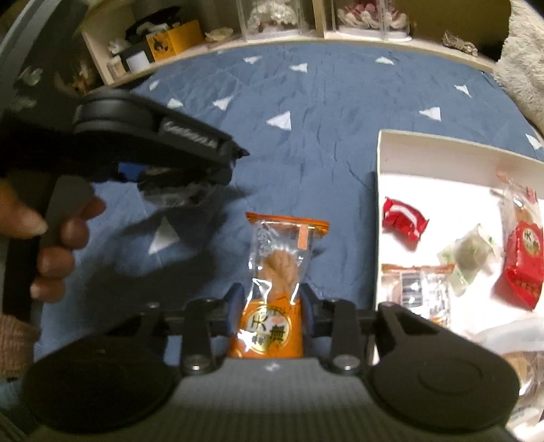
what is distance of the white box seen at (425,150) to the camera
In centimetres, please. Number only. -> 20.3
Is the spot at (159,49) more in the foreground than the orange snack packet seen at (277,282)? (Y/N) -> N
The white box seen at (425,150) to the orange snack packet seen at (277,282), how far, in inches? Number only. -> 7.5
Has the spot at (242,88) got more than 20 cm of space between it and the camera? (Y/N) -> Y
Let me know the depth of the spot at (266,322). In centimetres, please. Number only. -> 12.8
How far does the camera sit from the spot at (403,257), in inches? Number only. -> 7.2
